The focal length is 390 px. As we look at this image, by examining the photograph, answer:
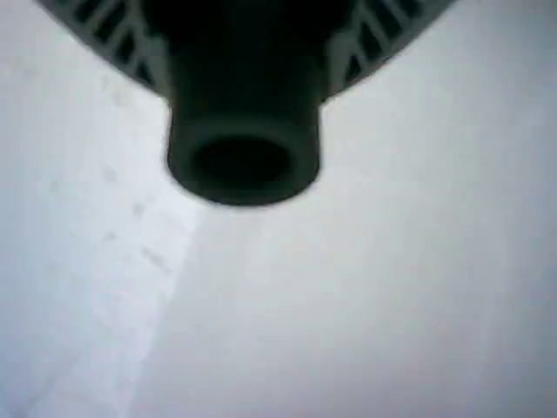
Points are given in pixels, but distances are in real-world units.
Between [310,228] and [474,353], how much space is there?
13.8 cm

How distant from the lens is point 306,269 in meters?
0.233

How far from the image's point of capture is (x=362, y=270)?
23.4cm

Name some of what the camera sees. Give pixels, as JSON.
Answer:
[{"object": "black sleeve", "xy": [244, 148]}]

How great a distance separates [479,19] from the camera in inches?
7.54

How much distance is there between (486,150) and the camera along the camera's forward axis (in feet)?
0.697

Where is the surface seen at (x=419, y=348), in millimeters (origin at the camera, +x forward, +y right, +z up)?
(251, 93, -92)

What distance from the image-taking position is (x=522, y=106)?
205 mm

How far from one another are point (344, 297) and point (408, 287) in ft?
0.127

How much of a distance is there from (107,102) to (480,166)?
7.87 inches

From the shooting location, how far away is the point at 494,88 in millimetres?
202

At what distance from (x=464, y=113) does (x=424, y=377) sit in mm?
168

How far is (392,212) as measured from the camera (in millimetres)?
223

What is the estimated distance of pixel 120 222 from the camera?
222 millimetres

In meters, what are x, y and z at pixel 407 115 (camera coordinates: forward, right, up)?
(0.206, 0.070, 0.045)
